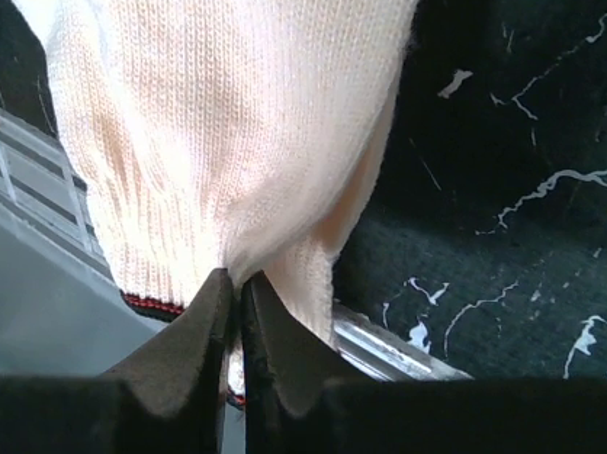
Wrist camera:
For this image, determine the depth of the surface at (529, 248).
13.6 cm.
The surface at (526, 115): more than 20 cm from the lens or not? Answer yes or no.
No.
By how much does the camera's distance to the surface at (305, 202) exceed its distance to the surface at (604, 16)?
2.6 cm.
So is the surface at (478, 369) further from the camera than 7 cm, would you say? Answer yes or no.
Yes.
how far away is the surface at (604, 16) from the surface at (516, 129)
2.7 cm.
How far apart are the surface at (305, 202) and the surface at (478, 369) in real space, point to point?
8.5 cm.
